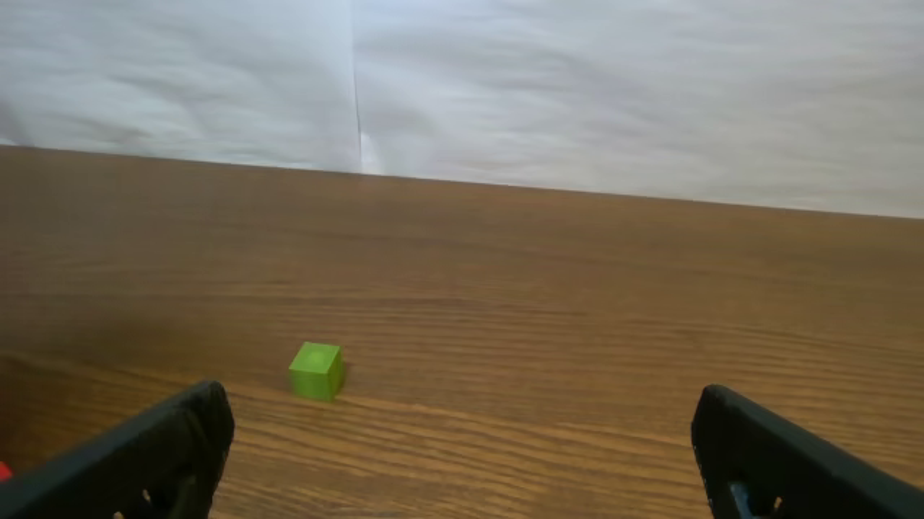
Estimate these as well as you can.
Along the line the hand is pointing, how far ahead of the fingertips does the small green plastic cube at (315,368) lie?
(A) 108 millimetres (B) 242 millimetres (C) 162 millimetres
C
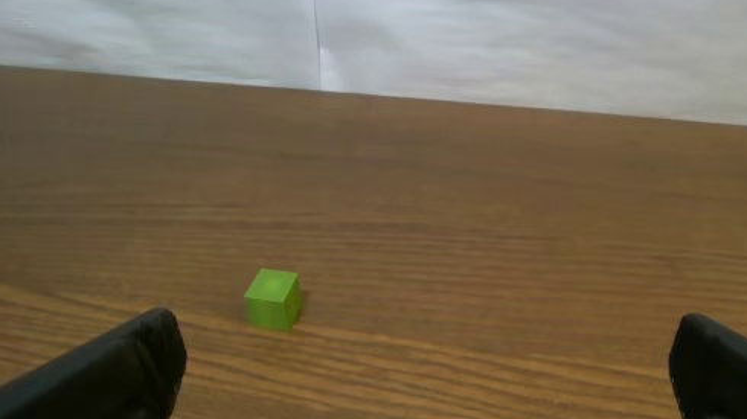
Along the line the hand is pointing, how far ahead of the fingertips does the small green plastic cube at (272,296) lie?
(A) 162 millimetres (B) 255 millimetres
A
